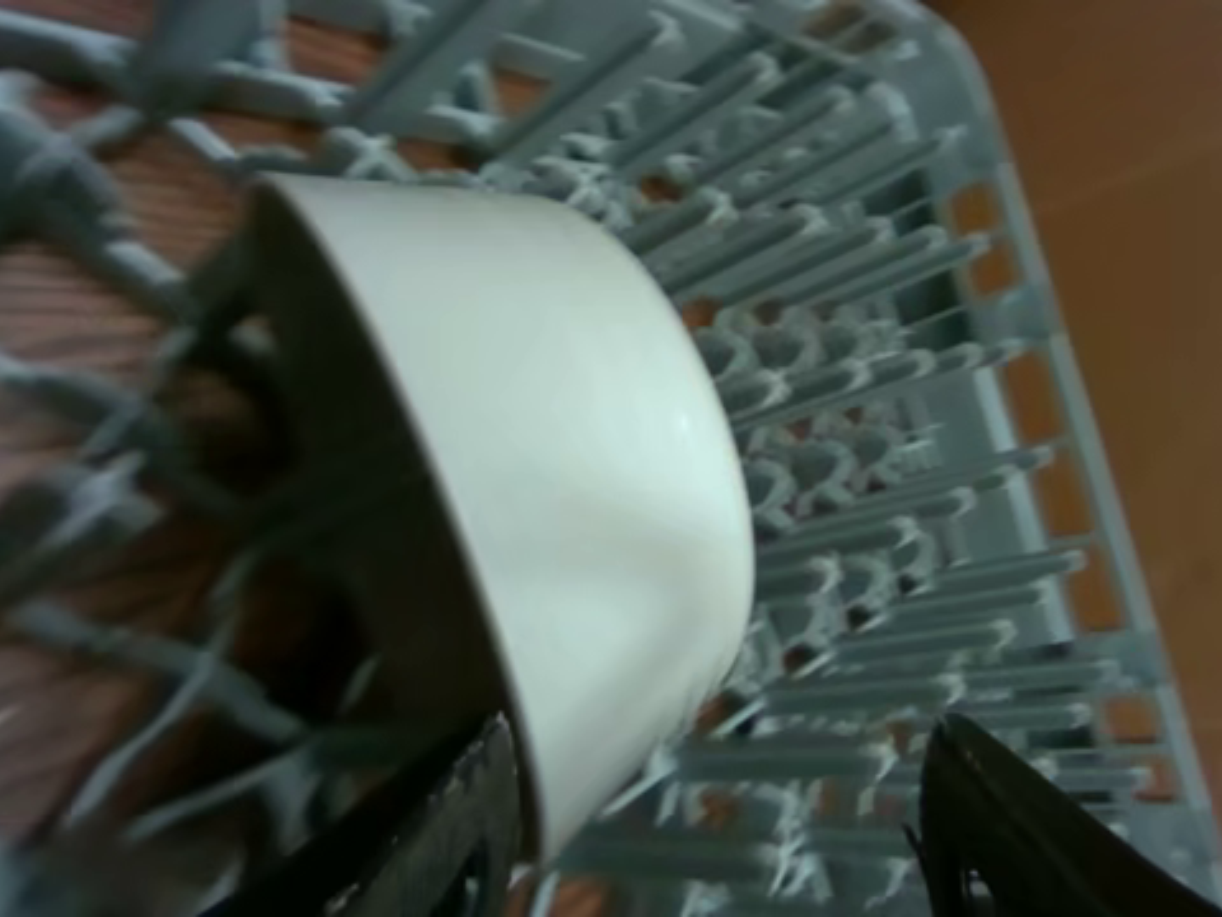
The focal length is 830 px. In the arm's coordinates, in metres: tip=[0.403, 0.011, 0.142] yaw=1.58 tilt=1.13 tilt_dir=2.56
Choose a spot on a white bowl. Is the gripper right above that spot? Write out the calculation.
White bowl: pixel (477, 327)
Where the gripper would land: (593, 764)
Error right in the picture ≈ -0.027 m
Error up in the picture ≈ 0.052 m
Picture right, in the arm's axes = (cos(yaw), sin(yaw)) = (cos(1.58), sin(1.58)) = (-0.009, 1.000)
Picture up, in the arm's axes = (-sin(yaw), cos(yaw)) = (-1.000, -0.009)
Move = error right × picture right + error up × picture up = -0.027 × (-0.009, 1.000) + 0.052 × (-1.000, -0.009) = (-0.052, -0.027) m
Goal = tip + move = (0.403, 0.011) + (-0.052, -0.027) = (0.351, -0.016) m
Distance to move = √((-0.052)² + (-0.027)²) = 0.059 m
Lined up (within 0.02 m)? 0.059 ≥ 0.02, so no
